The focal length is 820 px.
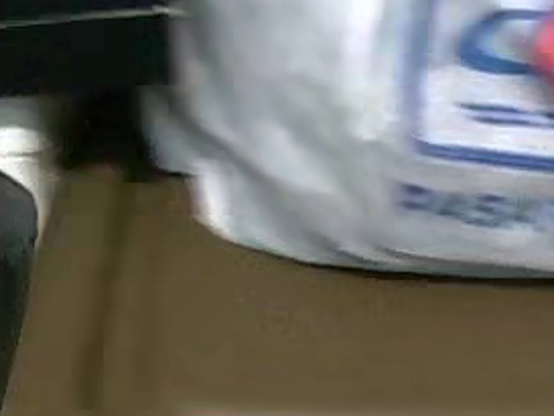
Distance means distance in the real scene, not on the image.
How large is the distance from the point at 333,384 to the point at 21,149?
0.172m

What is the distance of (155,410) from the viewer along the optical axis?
26.5 cm

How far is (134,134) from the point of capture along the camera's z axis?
1.387 feet

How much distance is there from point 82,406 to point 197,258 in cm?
10.0

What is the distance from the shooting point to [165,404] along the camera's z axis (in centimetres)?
26.9

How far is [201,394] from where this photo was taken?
10.91 inches

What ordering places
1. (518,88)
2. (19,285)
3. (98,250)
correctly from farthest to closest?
(98,250), (518,88), (19,285)

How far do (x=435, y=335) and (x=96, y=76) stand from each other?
0.167 metres

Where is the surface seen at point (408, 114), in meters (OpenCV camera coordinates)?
(0.048, -0.034, 0.303)

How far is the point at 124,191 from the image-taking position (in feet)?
1.256

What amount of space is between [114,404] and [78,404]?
1.2 centimetres

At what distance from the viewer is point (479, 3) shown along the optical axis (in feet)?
0.960

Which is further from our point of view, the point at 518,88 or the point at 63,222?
the point at 63,222

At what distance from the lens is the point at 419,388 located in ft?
0.937

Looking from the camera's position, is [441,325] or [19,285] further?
[441,325]

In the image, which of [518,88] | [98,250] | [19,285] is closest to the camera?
[19,285]

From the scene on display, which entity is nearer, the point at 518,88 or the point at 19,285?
the point at 19,285

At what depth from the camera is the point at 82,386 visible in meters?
0.268

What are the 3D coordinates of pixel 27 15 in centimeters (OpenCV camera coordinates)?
(-9.5, -7.3, 30.4)

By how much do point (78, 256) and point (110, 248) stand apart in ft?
0.053

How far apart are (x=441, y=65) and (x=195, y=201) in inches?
5.38

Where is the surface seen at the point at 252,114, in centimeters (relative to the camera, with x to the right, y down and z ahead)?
(-1.0, -3.6, 31.8)

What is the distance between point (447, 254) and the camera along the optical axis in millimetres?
332
